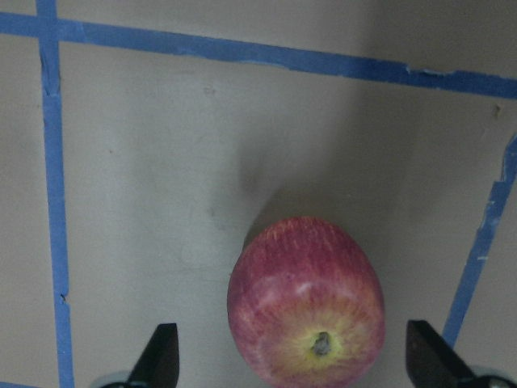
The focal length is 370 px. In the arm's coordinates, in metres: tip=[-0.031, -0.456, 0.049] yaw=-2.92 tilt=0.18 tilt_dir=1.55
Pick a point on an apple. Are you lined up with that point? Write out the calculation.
Apple: pixel (306, 301)
Going straight down, the gripper lands at: (289, 329)
Error right in the image ≈ 0.007 m
Error up in the image ≈ 0.016 m
Image right, in the arm's axes = (cos(yaw), sin(yaw)) = (cos(-2.92), sin(-2.92)) = (-0.976, -0.220)
Image up, in the arm's axes = (-sin(yaw), cos(yaw)) = (0.220, -0.976)
Move = error right × image right + error up × image up = 0.007 × (-0.976, -0.220) + 0.016 × (0.220, -0.976) = (-0.003, -0.017) m
New position = tip + move = (-0.031, -0.456) + (-0.003, -0.017) = (-0.034, -0.473) m
Length of the move = √((-0.003)² + (-0.017)²) = 0.017 m
Lined up (within 0.02 m)? 0.017 < 0.02, so yes
